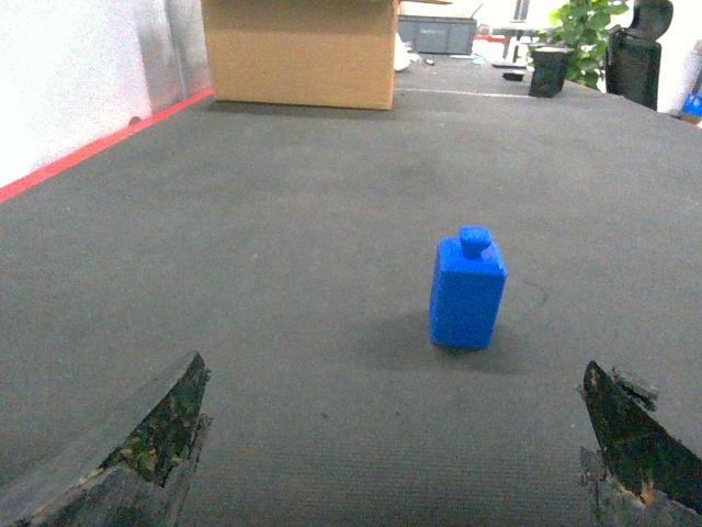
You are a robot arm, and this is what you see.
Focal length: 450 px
What's the camera depth reading for the blue container located at (468,271) in inches? Answer: 12.2 in
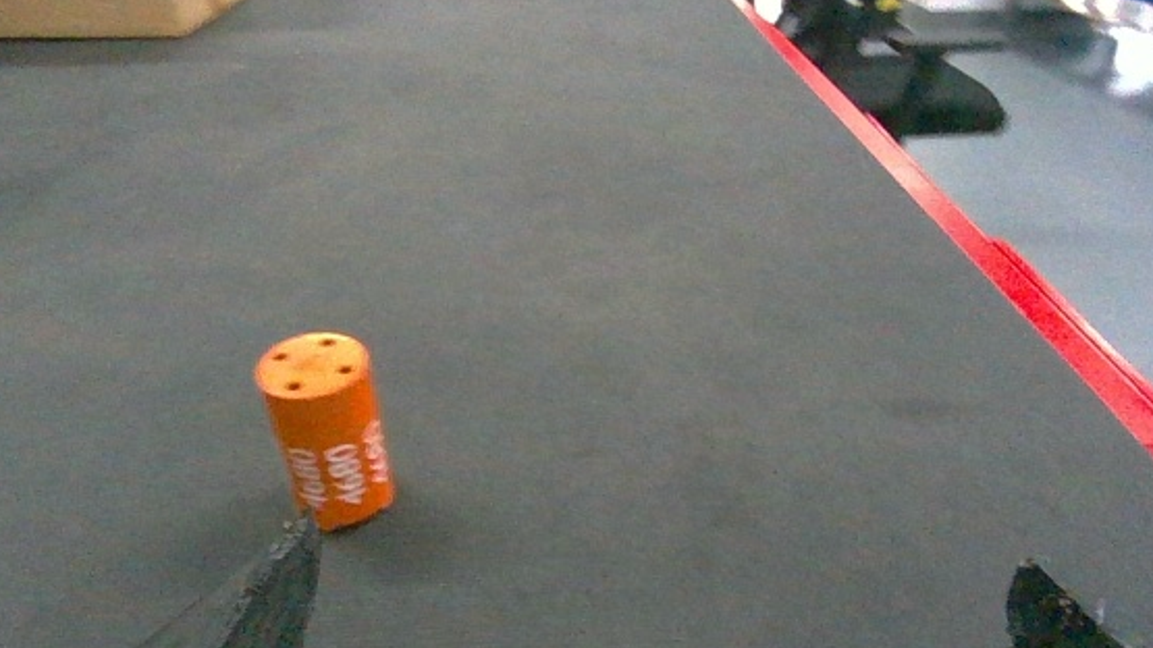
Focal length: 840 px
What's the camera depth reading for the orange cap in inches? Answer: 13.1 in
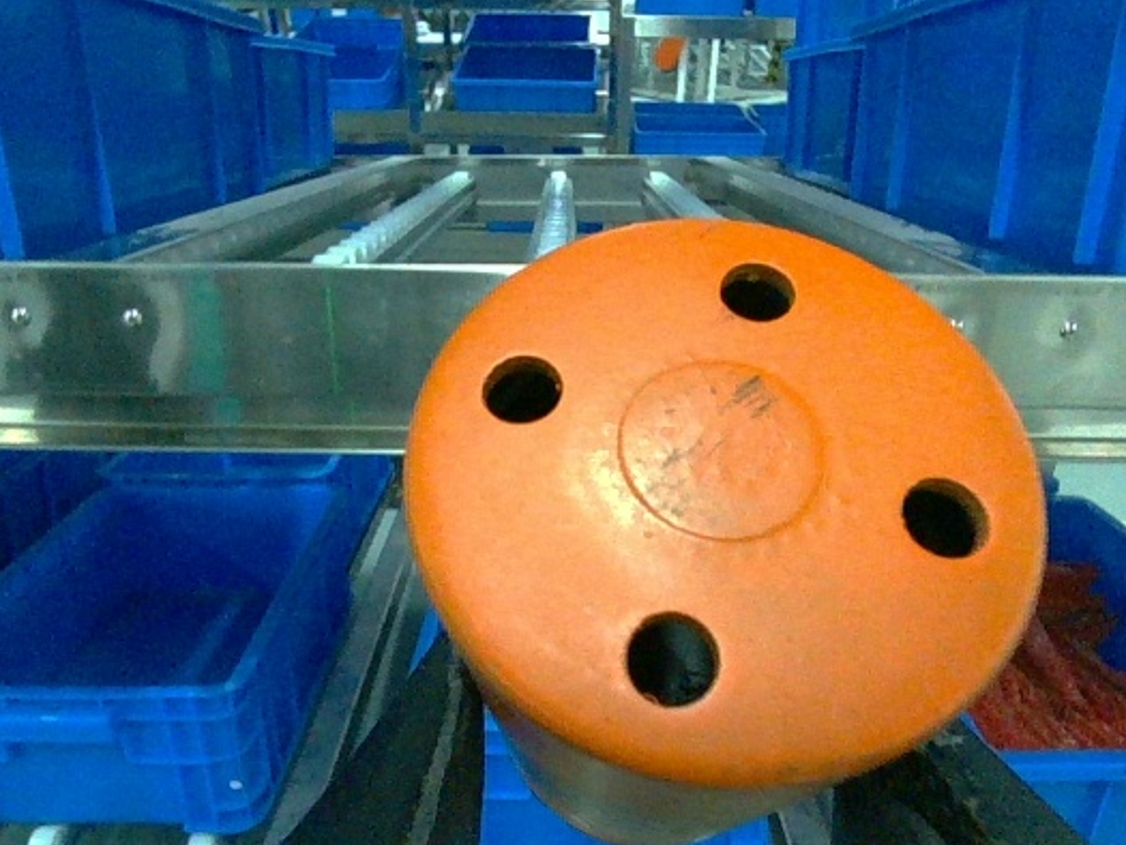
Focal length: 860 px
What's the camera depth reading for the orange cap located at (728,507) in inches? Answer: 2.5 in
